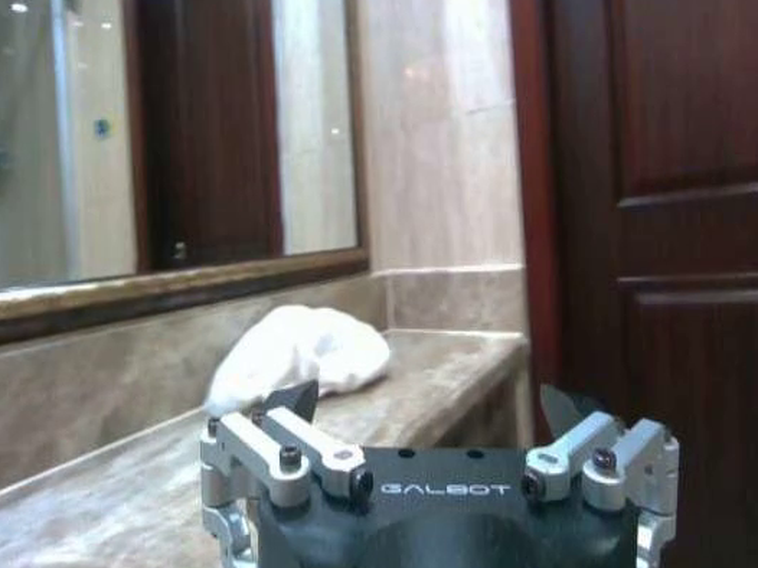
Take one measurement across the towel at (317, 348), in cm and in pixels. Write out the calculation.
True span ~ 28.8 cm
Edges: (218, 366), (382, 337)
Apparent span = sqrt((382 - 218)**2 + (366 - 337)**2) = 167 px
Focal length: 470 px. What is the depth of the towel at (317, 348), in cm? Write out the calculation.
Distance from the camera = focal length * true span / apparent span = 470 * 28.8 / 167 = 81.1 cm
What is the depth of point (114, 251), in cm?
190.6
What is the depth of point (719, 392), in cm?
102.2
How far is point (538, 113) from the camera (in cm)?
108.0
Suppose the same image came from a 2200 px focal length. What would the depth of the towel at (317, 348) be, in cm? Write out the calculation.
Distance from the camera = focal length * true span / apparent span = 2200 * 28.8 / 167 = 379.4 cm
